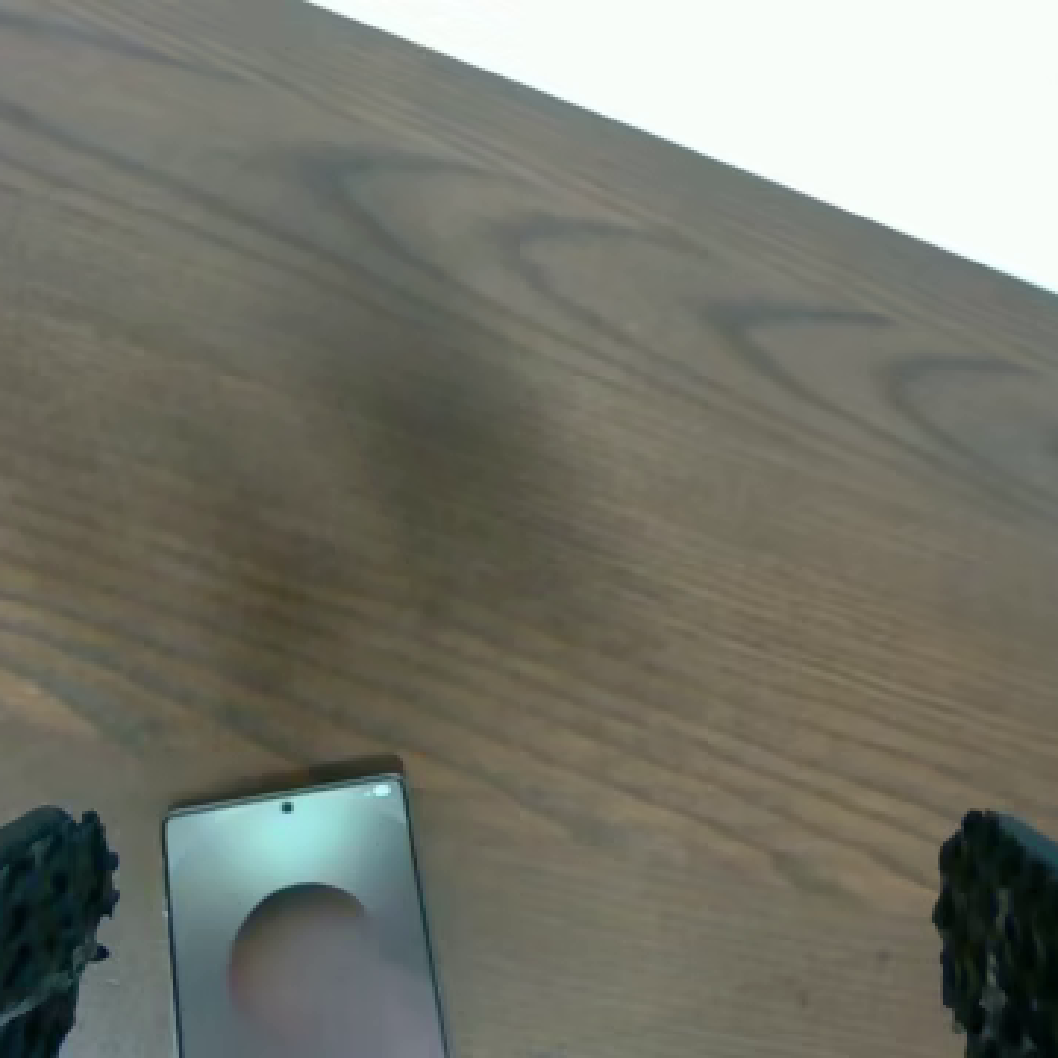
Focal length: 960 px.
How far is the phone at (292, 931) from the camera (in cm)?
28.1
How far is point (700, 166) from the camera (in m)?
0.490
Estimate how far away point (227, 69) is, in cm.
42.1
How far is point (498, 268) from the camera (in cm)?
42.3
